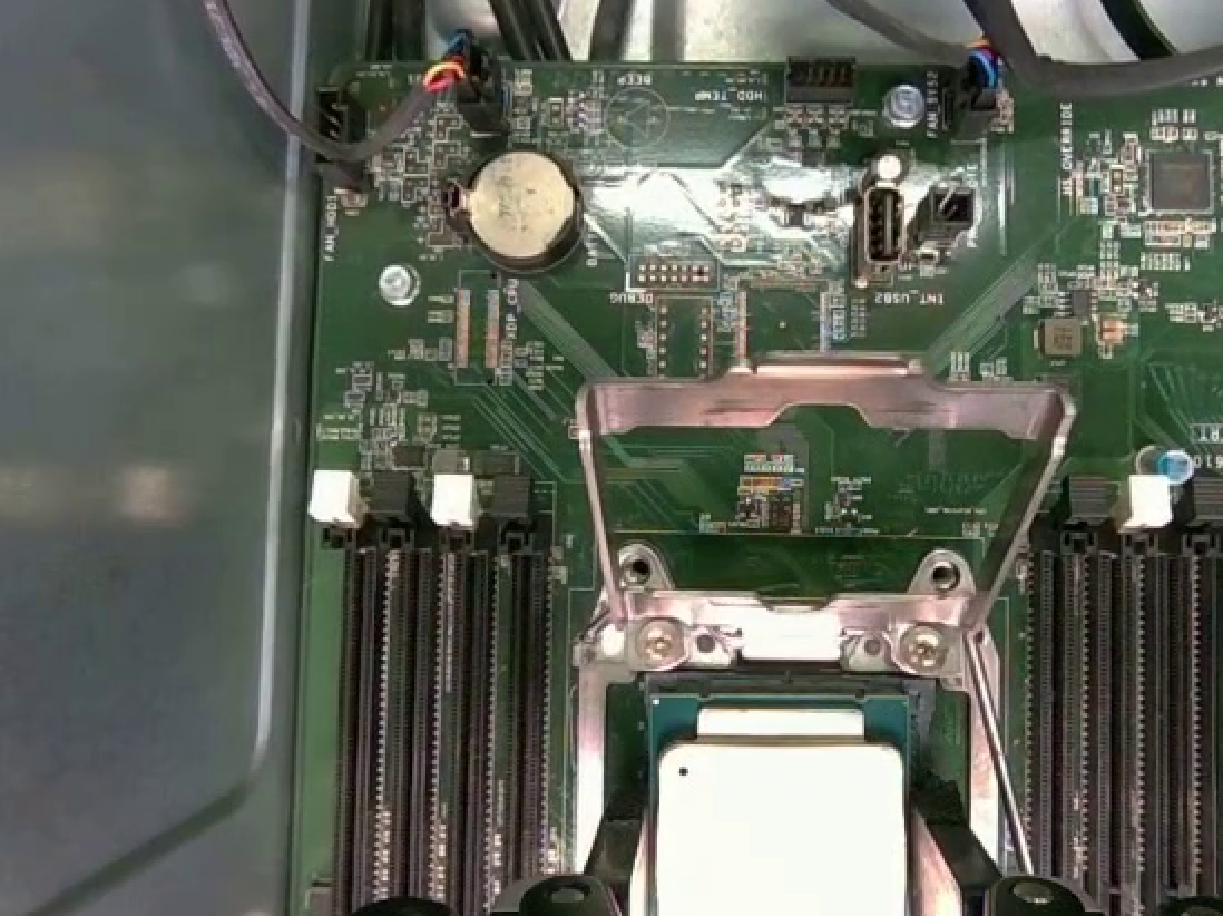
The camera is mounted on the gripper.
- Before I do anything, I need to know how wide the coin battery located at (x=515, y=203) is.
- Approx. 0.9in
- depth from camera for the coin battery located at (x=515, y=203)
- Approx. 6.3in
